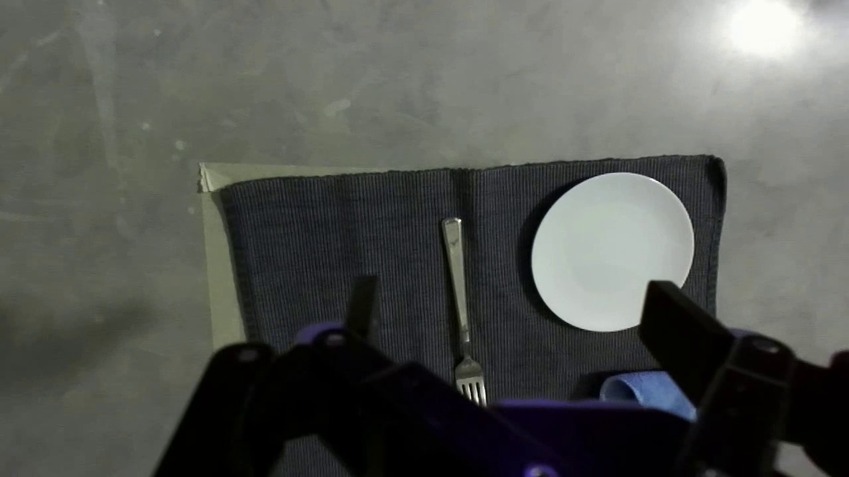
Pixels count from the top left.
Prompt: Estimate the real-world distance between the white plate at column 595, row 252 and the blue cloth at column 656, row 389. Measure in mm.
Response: 123 mm.

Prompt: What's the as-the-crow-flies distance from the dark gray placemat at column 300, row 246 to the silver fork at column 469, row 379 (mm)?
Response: 188 mm.

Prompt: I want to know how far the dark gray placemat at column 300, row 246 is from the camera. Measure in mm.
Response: 410 mm.

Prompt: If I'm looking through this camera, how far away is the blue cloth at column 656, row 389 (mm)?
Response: 405 mm.

